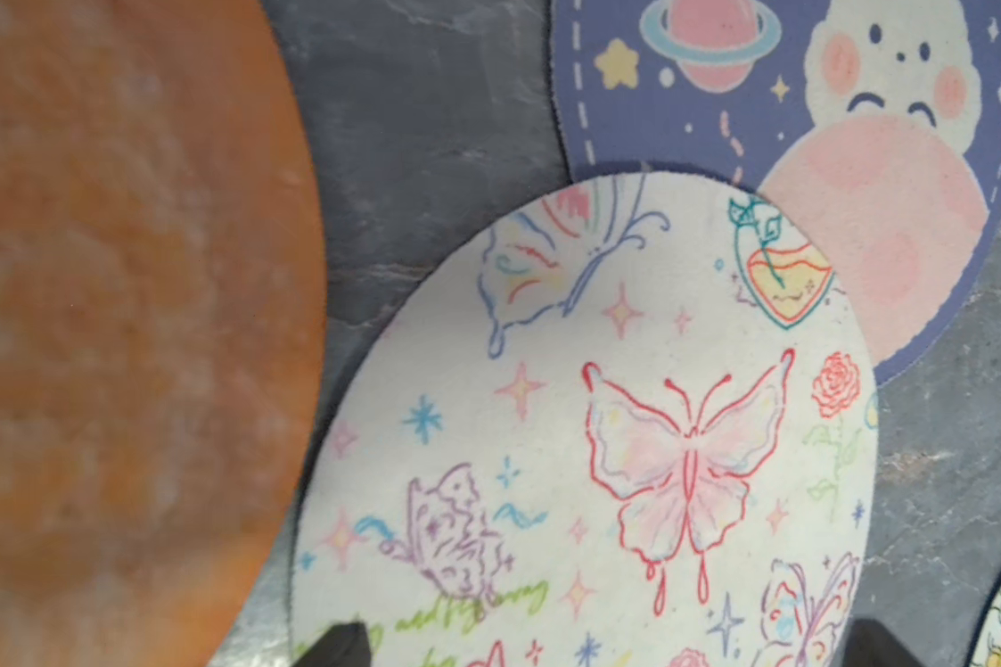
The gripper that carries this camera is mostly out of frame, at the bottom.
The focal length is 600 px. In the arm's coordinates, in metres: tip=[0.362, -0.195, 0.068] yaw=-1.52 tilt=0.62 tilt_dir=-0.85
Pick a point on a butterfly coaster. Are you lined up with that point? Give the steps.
Butterfly coaster: at (589, 484)
Spot straight below the gripper: (482, 532)
Error right in the image ≈ 0.027 m
Error up in the image ≈ 0.006 m
Image right, in the arm's axes = (cos(yaw), sin(yaw)) = (cos(-1.52), sin(-1.52)) = (0.051, -0.999)
Image up, in the arm's axes = (-sin(yaw), cos(yaw)) = (0.999, 0.051)
Move = error right * image right + error up * image up = 0.027 * (0.051, -0.999) + 0.006 * (0.999, 0.051) = (0.007, -0.027) m
Goal = tip + move = (0.362, -0.195) + (0.007, -0.027) = (0.369, -0.222) m
Distance to move = sqrt(0.007^2 + (-0.027)^2) = 0.028 m
Lined up (within 0.02 m)? 0.028 >= 0.02, so no
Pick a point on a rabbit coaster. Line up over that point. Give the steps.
Rabbit coaster: at (794, 23)
Spot straight below the gripper: (482, 532)
Error right in the image ≈ 0.087 m
Error up in the image ≈ 0.117 m
Image right, in the arm's axes = (cos(yaw), sin(yaw)) = (cos(-1.52), sin(-1.52)) = (0.051, -0.999)
Image up, in the arm's axes = (-sin(yaw), cos(yaw)) = (0.999, 0.051)
Move = error right * image right + error up * image up = 0.087 * (0.051, -0.999) + 0.117 * (0.999, 0.051) = (0.121, -0.081) m
Goal = tip + move = (0.362, -0.195) + (0.121, -0.081) = (0.483, -0.276) m
Distance to move = sqrt(0.121^2 + (-0.081)^2) = 0.146 m
Already lined up (within 0.02 m)? 0.146 >= 0.02, so no
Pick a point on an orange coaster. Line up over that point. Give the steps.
Orange coaster: at (5, 346)
Spot straight below the gripper: (482, 532)
Error right in the image ≈ -0.077 m
Error up in the image ≈ 0.047 m
Image right, in the arm's axes = (cos(yaw), sin(yaw)) = (cos(-1.52), sin(-1.52)) = (0.051, -0.999)
Image up, in the arm's axes = (-sin(yaw), cos(yaw)) = (0.999, 0.051)
Move = error right * image right + error up * image up = -0.077 * (0.051, -0.999) + 0.047 * (0.999, 0.051) = (0.043, 0.079) m
Goal = tip + move = (0.362, -0.195) + (0.043, 0.079) = (0.405, -0.116) m
Distance to move = sqrt(0.043^2 + 0.079^2) = 0.090 m
Already lined up (within 0.02 m)? 0.090 >= 0.02, so no
